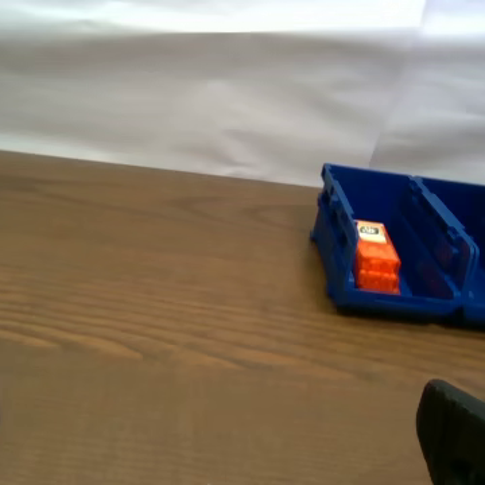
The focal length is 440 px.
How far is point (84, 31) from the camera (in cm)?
53.3
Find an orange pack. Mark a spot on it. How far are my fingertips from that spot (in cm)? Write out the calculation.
Where the fingertips would meet: at (199, 405), depth ≈ 9.6 cm
Orange pack: at (376, 257), depth ≈ 39.4 cm
Forward = object depth − fingertip depth = 39.4 − 9.6 = 29.8 cm
Right of the fingertips ≈ 16.1 cm
Down from the fingertips ≈ -2.3 cm
Total distance = √(forward² + right² + down²) = √(29.8² + 16.1² + (-2.3)²) = 33.9 cm
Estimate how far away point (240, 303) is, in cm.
38.9
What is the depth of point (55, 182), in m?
0.55
